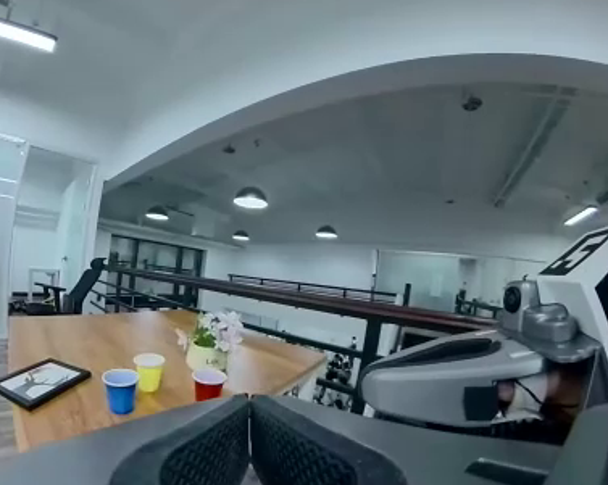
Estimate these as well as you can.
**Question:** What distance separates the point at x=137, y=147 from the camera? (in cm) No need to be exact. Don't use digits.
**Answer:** two hundred thirty-six centimetres

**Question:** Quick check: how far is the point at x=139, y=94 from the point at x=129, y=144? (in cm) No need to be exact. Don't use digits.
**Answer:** ninety-two centimetres

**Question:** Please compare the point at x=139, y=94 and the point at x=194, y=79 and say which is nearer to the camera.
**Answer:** the point at x=194, y=79

